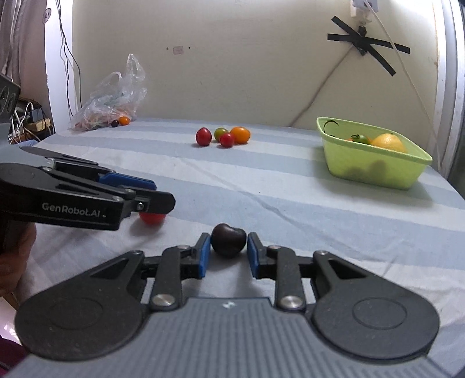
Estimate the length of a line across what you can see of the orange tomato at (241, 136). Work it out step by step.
Actual span ≈ 3.4 cm
Edges: (236, 126), (245, 143)
Apparent span = sqrt((245 - 236)^2 + (143 - 126)^2) = 19 px
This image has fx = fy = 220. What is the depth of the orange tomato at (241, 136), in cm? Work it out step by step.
Depth = focal length * actual span / apparent span = 220 * 3.4 / 19 = 39.4 cm
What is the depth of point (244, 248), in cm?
15.9
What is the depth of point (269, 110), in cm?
55.3
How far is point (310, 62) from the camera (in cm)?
45.2
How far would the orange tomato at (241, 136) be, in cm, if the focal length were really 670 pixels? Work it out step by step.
Depth = focal length * actual span / apparent span = 670 * 3.4 / 19 = 119.9 cm
